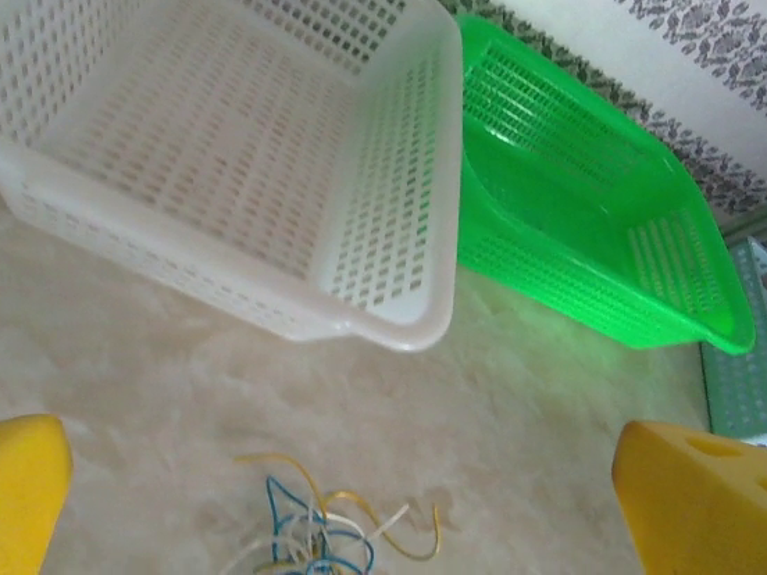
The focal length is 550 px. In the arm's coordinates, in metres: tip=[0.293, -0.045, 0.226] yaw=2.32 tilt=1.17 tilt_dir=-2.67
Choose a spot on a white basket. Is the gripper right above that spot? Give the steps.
White basket: at (211, 96)
Spot straight below the gripper: (78, 563)
Error right in the picture ≈ 0.010 m
Error up in the picture ≈ 0.310 m
Picture right, in the arm's axes = (cos(yaw), sin(yaw)) = (cos(2.32), sin(2.32)) = (-0.681, 0.732)
Picture up, in the arm's axes = (-sin(yaw), cos(yaw)) = (-0.732, -0.681)
Move = error right × picture right + error up × picture up = 0.010 × (-0.681, 0.732) + 0.310 × (-0.732, -0.681) = (-0.234, -0.204) m
Target = tip + move = (0.293, -0.045) + (-0.234, -0.204) = (0.059, -0.249) m
Length of the move = √((-0.234)² + (-0.204)²) = 0.310 m
Lined up (within 0.02 m)? 0.310 ≥ 0.02, so no
